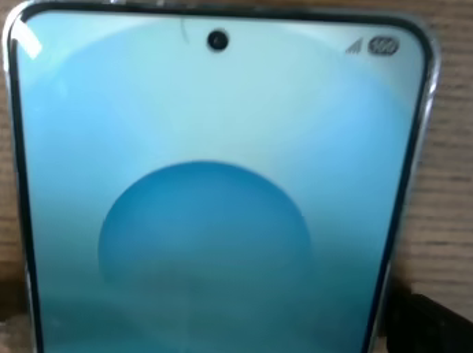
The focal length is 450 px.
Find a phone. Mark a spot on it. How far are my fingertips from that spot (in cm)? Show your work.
Where the fingertips would meet: at (188, 314), depth ≈ 9.5 cm
Phone: at (217, 122), depth ≈ 8.0 cm
Ahead = object depth - fingertip depth = 8.0 - 9.5 = -1.5 cm
Right of the fingertips ≈ 0.5 cm
Down from the fingertips ≈ -4.0 cm
Straight-line distance = √(ahead² + right² + down²) = √((-1.5)² + 0.5² + (-4.0)²) = 4.3 cm
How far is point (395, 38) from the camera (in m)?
0.077
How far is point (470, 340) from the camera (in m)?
0.073
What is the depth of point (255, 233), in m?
0.087
